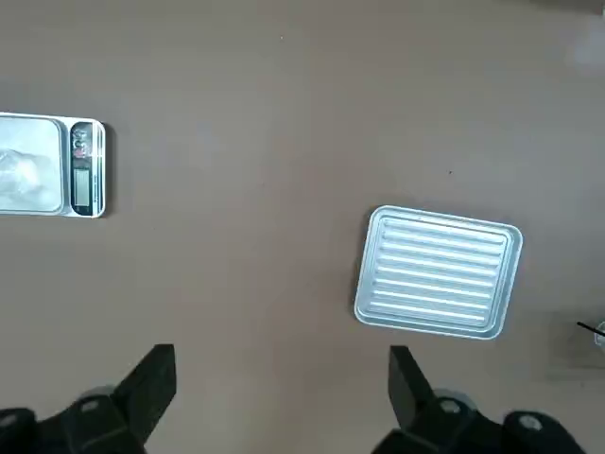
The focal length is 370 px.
Would you mind estimating how wide the ribbed silver tray located at <438, 271> is (millimeters)? Don't use digits.
Two hundred fifty-seven millimetres.
